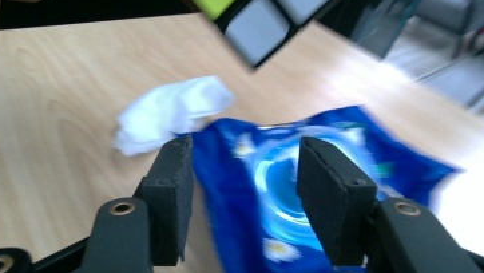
Is the blue packet down or up from the cube located at 261,7 as it appears in the image? Return JSON. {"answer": "down"}
What horizontal direction, left or right, takes the white wad to the cube located at 261,7 in this picture? Return JSON. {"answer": "right"}
If the white wad stays put, which way does the blue packet go to reach it, right or left? Return JSON. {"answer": "left"}
Is the blue packet supposed to come closer to the camera or go farther from the camera to get to the cube located at 261,7? Return JSON. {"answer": "closer"}
Tell me whether the white wad has to head closer to the camera or farther from the camera to reach the cube located at 261,7. Return JSON. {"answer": "closer"}
Image-space vertical direction needed to move the white wad onto the cube located at 261,7: up or down? Return JSON. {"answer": "up"}
